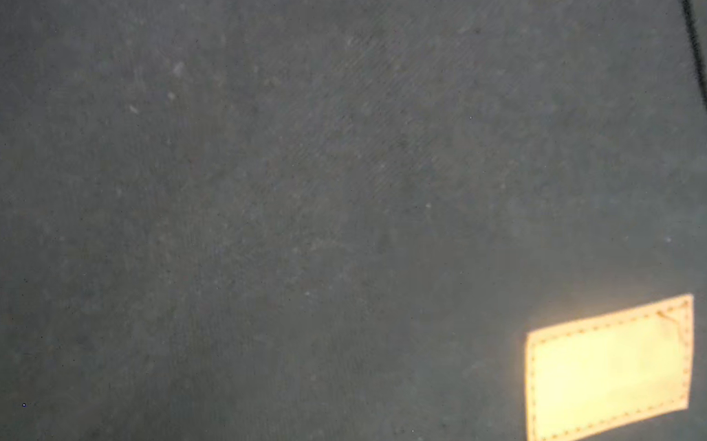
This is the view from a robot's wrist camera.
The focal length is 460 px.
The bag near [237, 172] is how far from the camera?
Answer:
I'd say 86 mm.
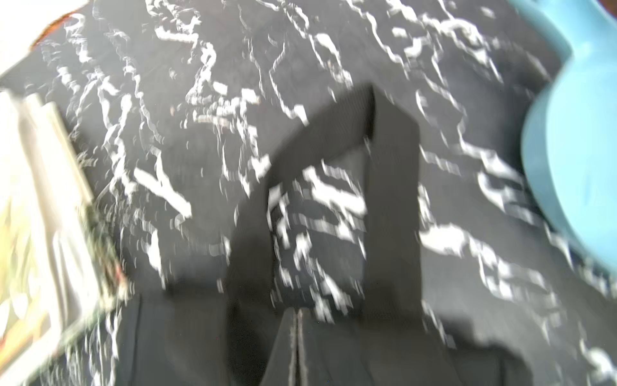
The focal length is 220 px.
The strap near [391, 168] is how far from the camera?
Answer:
I'd say 168 mm.
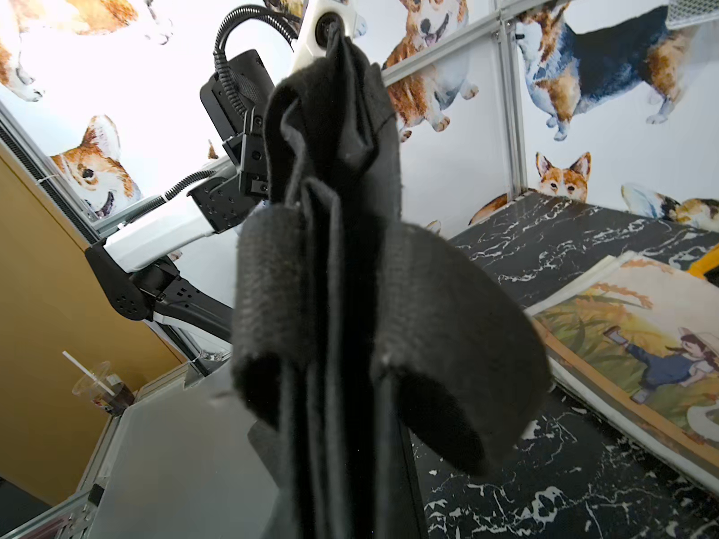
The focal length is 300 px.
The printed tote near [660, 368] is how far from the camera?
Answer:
I'd say 416 mm.
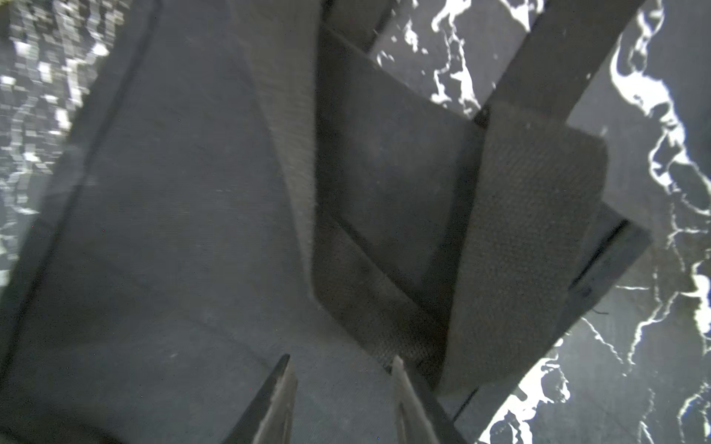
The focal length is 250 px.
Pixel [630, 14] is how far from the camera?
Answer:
I'd say 125 mm.
